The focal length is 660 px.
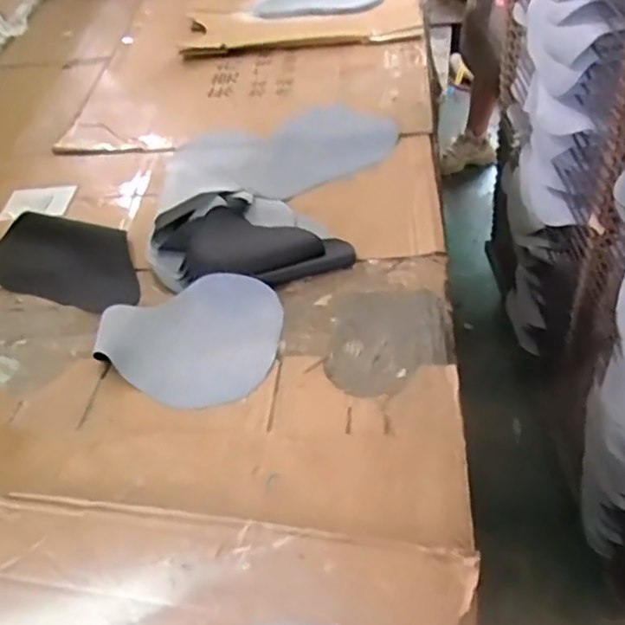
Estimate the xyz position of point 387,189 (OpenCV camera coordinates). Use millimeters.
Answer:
(136, -224, 1189)

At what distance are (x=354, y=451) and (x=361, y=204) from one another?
55.1 cm

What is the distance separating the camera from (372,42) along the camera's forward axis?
167.0 cm

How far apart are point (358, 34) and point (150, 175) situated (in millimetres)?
747

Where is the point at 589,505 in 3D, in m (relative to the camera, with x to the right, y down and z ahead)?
(0.542, 0.379, 1.284)

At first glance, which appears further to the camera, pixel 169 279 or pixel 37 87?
pixel 37 87

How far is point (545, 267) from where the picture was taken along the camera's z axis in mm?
1496

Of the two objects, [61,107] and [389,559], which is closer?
[389,559]

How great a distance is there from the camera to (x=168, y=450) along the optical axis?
80.5 cm

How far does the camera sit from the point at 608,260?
1145mm

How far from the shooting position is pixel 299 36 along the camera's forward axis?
1.725 metres

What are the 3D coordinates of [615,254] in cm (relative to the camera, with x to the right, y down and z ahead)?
(51.0, -9.8, 110.3)

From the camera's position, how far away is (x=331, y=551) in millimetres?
693

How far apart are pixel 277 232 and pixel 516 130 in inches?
30.73

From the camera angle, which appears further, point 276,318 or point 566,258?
point 566,258

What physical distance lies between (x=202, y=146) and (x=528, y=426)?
1113 mm

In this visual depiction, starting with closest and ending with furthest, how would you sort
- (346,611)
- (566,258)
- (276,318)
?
(346,611) < (276,318) < (566,258)

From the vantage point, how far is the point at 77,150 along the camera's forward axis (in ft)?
4.744

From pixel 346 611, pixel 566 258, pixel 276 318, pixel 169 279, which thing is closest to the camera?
pixel 346 611

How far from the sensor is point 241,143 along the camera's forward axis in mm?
1365

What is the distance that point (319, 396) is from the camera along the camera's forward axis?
2.771 ft

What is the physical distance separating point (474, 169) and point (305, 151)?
1280 millimetres

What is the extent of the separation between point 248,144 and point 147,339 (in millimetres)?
576
